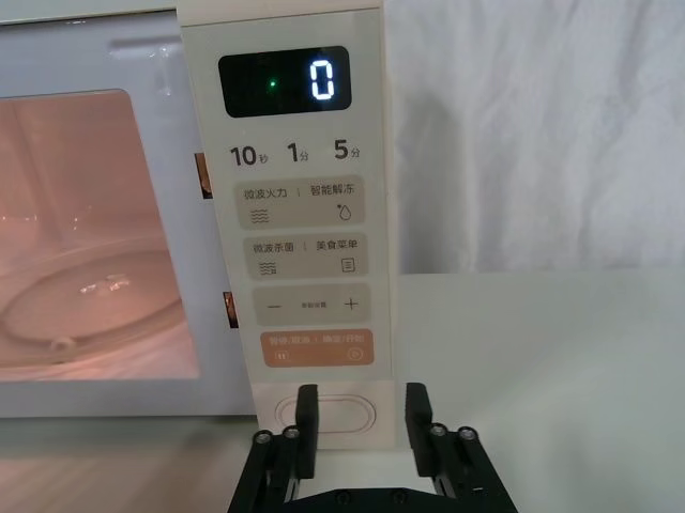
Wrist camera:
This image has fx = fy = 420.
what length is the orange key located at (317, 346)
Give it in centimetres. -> 5.8 cm
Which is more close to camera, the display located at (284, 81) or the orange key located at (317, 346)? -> The display
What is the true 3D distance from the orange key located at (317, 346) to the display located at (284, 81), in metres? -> 0.129 m
